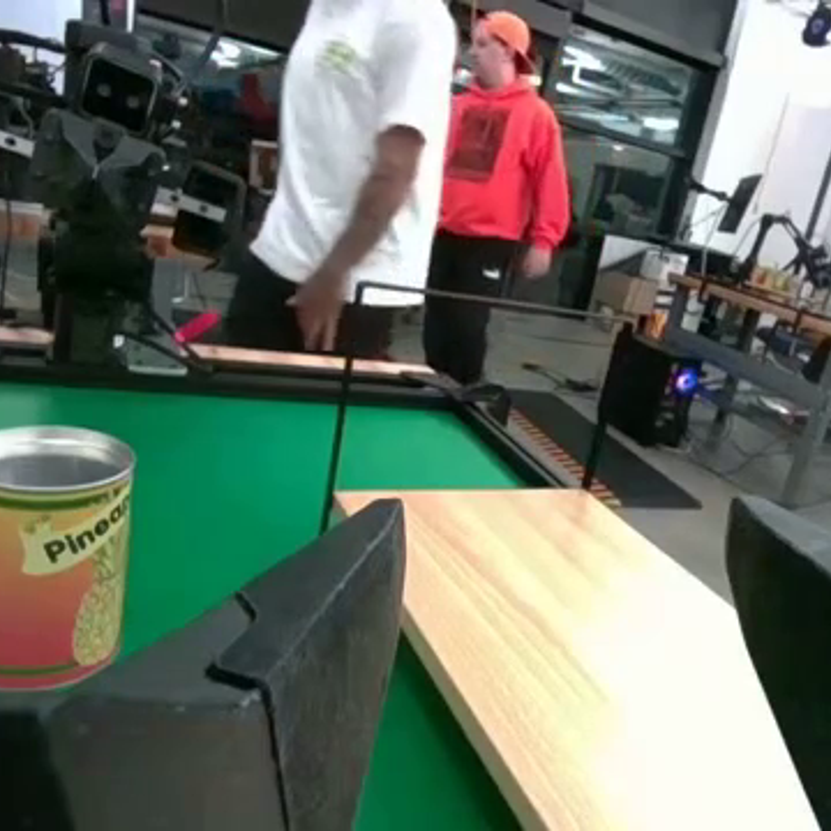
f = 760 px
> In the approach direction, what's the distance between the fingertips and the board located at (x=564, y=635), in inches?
8.2
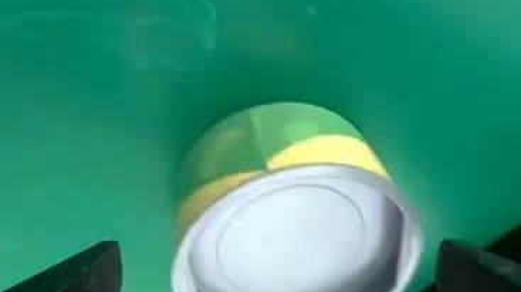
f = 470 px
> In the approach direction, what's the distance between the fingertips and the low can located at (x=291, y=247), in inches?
0.5
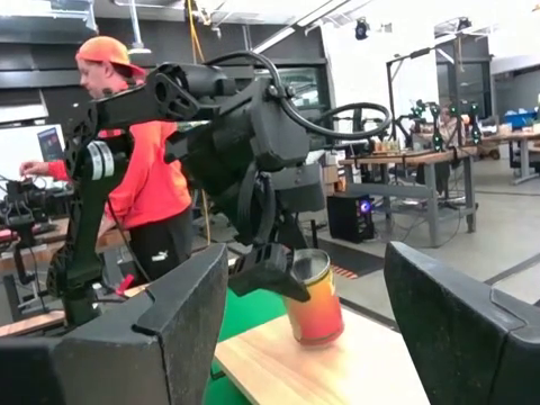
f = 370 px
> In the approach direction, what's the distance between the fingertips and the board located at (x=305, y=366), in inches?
8.9
